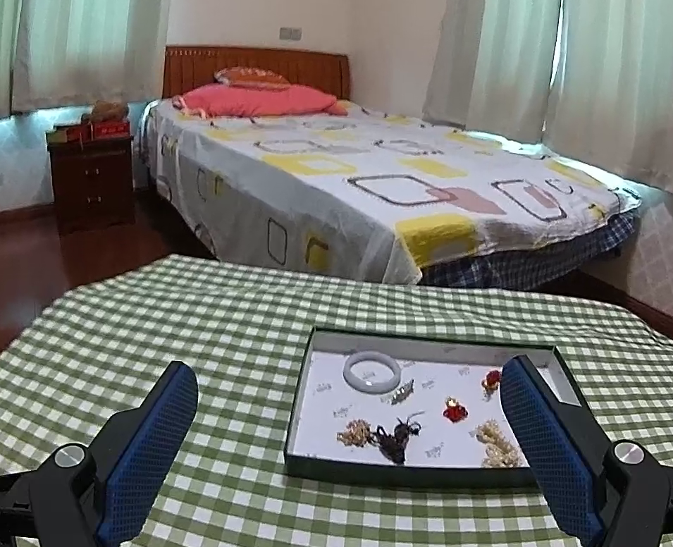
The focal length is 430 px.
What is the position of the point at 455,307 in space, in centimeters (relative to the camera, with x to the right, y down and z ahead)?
(20.0, 5.9, 70.9)

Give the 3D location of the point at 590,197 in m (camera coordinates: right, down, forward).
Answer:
(0.963, -0.278, 1.421)

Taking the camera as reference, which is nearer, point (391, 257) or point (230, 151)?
point (391, 257)

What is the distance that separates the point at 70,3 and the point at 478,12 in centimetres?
222.0

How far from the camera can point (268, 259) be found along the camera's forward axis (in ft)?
3.859

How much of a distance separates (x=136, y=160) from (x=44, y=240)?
0.753m

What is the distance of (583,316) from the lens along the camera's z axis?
2.325 feet

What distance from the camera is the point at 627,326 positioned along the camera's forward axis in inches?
27.10

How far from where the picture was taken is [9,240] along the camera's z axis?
1.806 metres

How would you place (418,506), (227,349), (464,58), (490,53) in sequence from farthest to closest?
1. (464,58)
2. (490,53)
3. (227,349)
4. (418,506)

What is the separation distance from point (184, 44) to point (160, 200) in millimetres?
982

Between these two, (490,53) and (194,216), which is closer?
(194,216)

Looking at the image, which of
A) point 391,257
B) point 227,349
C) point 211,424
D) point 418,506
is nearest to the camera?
point 418,506

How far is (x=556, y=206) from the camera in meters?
1.277

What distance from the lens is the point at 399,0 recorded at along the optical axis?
2429mm

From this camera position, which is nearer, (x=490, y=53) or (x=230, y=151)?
(x=230, y=151)

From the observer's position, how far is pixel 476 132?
2.100 m

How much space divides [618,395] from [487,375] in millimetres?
203

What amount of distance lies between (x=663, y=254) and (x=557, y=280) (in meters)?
0.752

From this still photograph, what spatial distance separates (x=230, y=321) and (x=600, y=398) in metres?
0.523

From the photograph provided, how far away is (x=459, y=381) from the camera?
515 millimetres

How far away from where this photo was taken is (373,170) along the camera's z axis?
3.848 feet

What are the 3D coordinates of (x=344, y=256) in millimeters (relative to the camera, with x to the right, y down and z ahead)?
(16, -36, 907)
